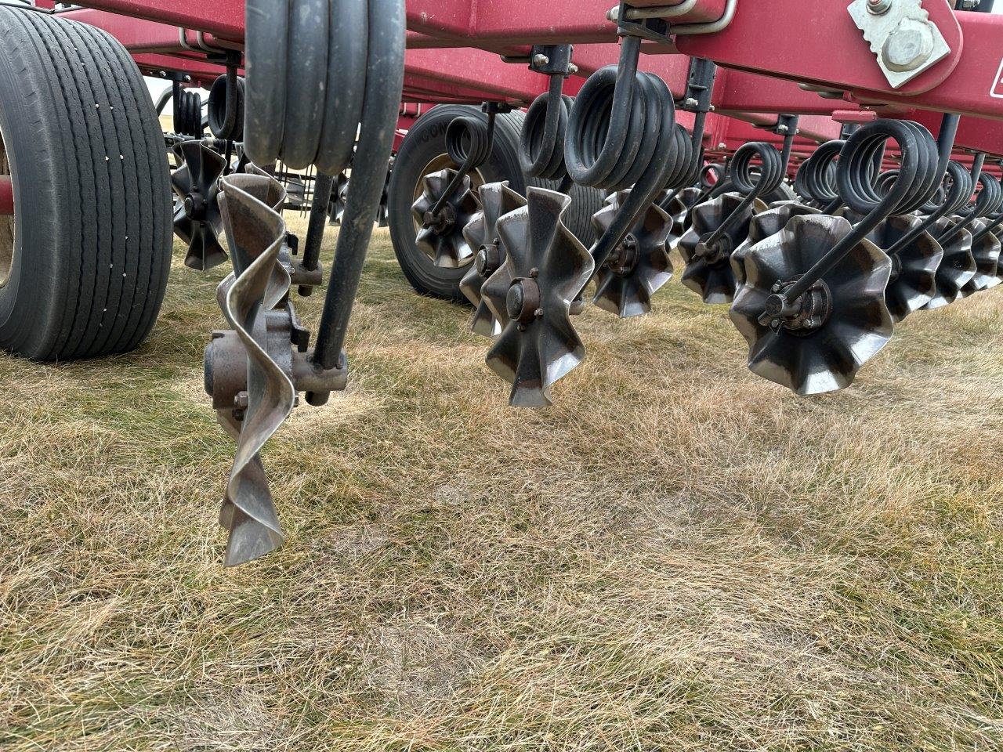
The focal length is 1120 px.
Now find how far the black coil spring seen at column 625, row 139 is from the fluted coulter blade seen at column 537, row 298. Measure in m. Answer: 0.40 m
Give the depth of the fluted coulter blade seen at column 537, row 298 relative to the camera. Measure in m. Answer: 2.52 m
How long is it, the fluted coulter blade seen at column 537, row 298? Measure in m. Answer: 0.49 m
